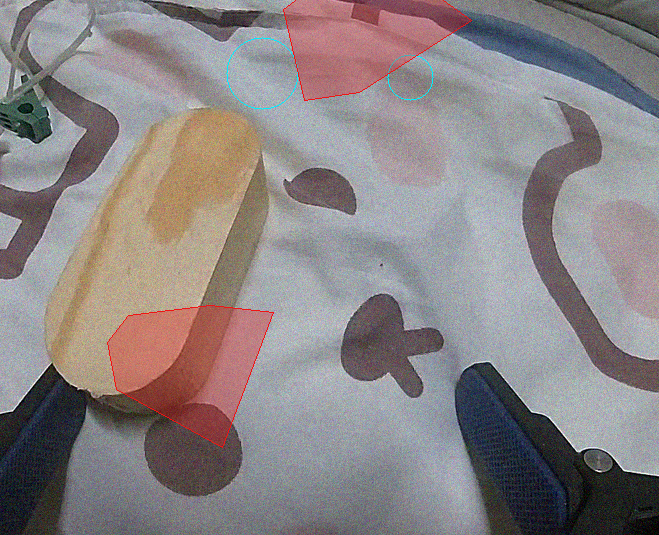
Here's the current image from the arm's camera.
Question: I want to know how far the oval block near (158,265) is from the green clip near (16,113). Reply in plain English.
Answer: Just about 0.118 m.

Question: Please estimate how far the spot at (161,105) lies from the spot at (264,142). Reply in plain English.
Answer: Somewhere around 0.044 m.

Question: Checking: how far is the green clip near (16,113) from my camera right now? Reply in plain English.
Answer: Its depth is about 0.138 m.

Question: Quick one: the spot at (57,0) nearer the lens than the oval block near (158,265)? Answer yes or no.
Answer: no

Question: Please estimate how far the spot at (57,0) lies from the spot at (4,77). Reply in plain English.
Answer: That's roughly 0.056 m.

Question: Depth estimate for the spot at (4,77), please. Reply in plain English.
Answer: It's roughly 0.155 m from the lens.

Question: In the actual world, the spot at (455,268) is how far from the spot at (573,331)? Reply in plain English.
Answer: roughly 0.044 m

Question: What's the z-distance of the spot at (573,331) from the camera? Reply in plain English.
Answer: About 0.118 m from the camera.

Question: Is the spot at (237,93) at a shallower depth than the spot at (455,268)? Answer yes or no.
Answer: no

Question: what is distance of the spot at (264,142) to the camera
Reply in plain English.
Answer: It's 0.138 m away.

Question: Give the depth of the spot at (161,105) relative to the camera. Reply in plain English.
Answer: Somewhere near 0.143 m.

